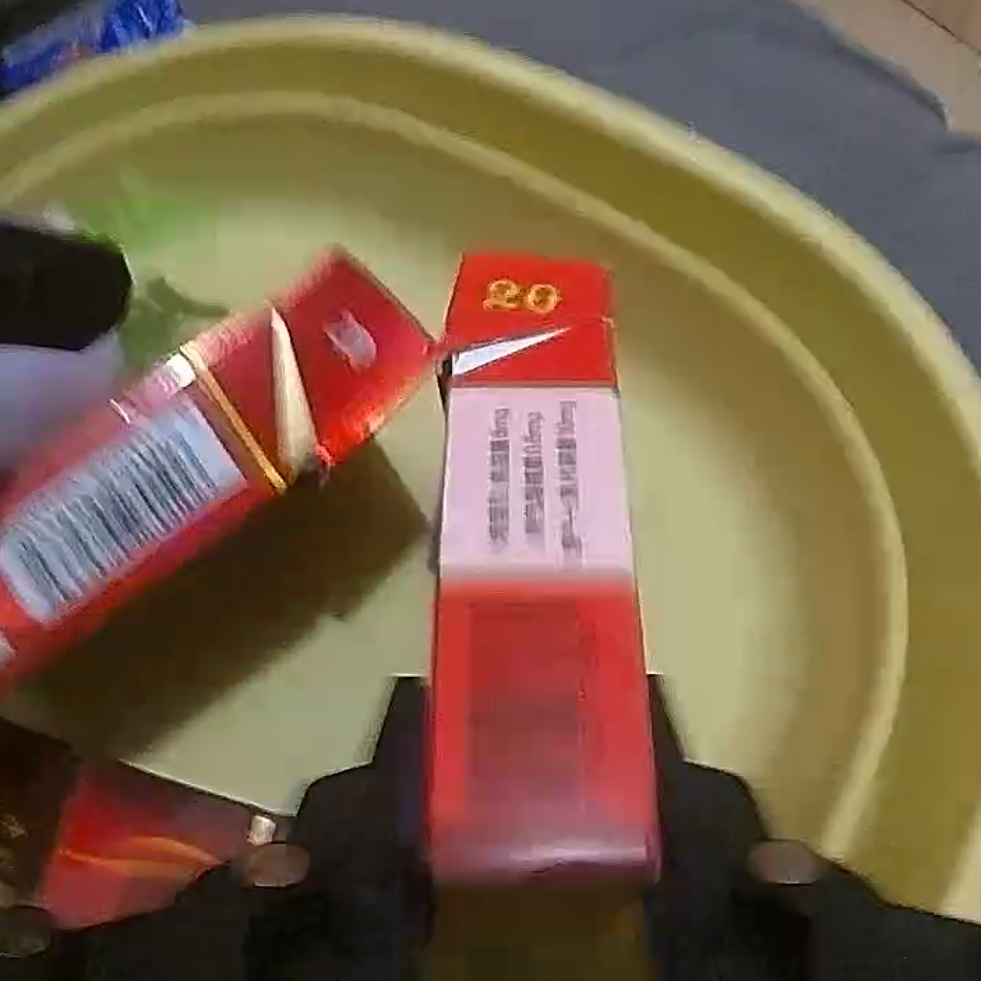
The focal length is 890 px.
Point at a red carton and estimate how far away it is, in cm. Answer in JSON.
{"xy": [536, 752], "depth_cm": 8.7}
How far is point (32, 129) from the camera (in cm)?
17.5
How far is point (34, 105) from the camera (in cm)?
17.4
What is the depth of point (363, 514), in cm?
17.6
